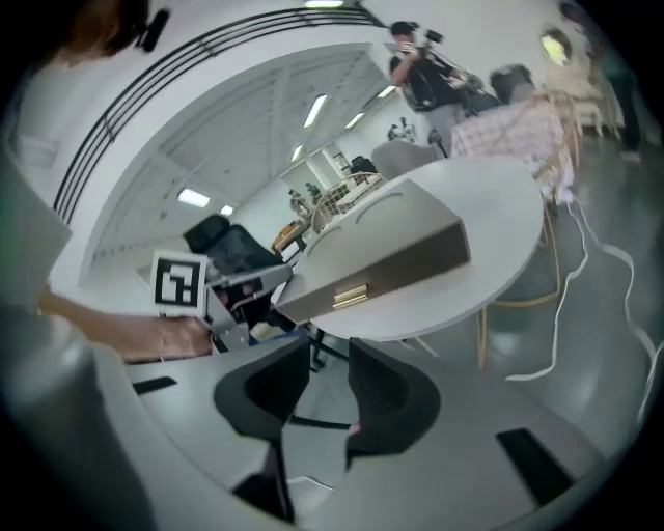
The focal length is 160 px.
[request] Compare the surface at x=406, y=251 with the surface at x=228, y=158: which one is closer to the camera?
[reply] The surface at x=406, y=251
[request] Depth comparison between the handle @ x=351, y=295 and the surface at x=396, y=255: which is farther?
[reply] The handle @ x=351, y=295
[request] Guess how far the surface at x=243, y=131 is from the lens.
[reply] Around 215.9 cm
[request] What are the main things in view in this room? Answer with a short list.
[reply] Round table, box, chairs, people, white cables, railing
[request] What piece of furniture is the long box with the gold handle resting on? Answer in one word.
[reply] Table
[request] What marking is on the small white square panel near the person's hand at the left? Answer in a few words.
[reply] Black-and-white square marker pattern
